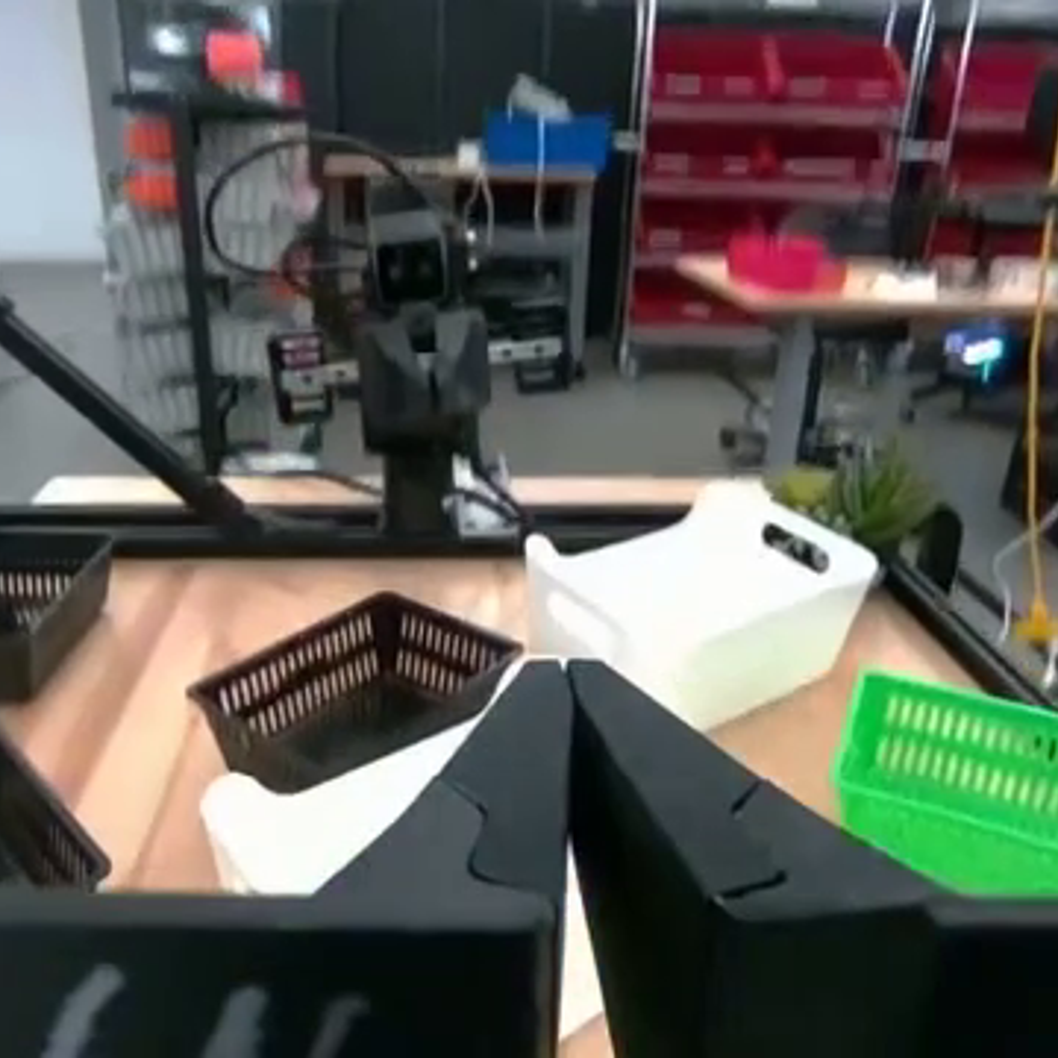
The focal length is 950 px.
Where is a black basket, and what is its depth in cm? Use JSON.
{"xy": [377, 677], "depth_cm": 58.7}
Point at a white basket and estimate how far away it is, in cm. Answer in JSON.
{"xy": [662, 601], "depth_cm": 63.7}
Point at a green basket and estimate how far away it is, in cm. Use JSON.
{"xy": [1030, 803], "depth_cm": 48.3}
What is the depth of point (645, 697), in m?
0.092
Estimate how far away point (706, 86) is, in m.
4.227
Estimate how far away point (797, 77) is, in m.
4.211
